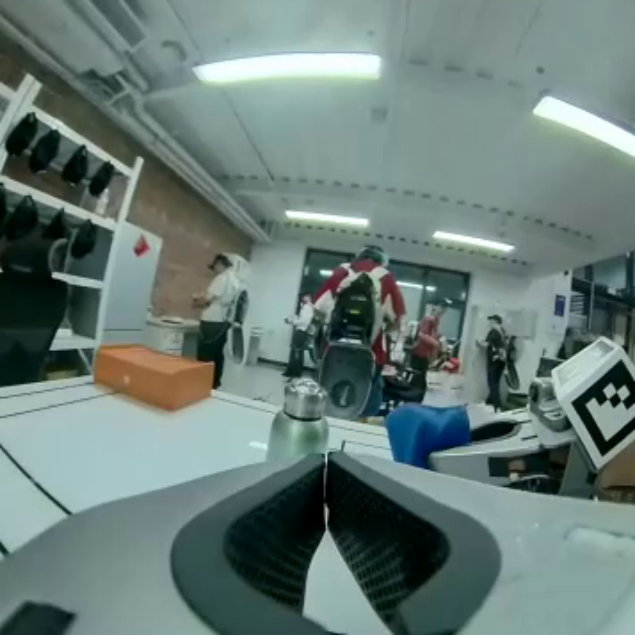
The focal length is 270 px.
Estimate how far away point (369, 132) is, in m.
2.37
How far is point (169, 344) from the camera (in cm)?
261.1
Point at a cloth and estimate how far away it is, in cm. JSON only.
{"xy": [426, 434], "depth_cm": 22.8}
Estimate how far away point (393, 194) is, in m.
3.44
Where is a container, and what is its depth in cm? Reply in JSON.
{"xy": [299, 420], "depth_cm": 30.8}
